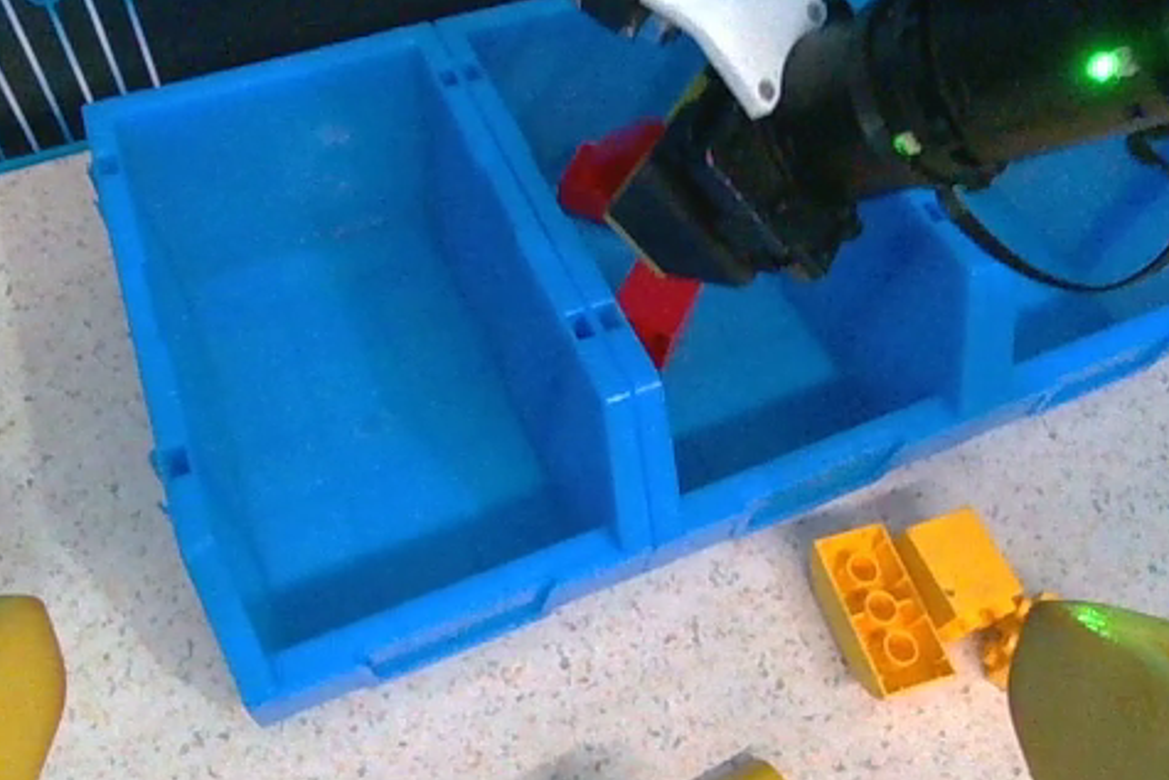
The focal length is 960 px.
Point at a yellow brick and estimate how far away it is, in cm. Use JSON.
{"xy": [874, 611], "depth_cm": 38.5}
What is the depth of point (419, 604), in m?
0.338
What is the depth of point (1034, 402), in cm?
40.5
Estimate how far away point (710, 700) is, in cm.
37.5
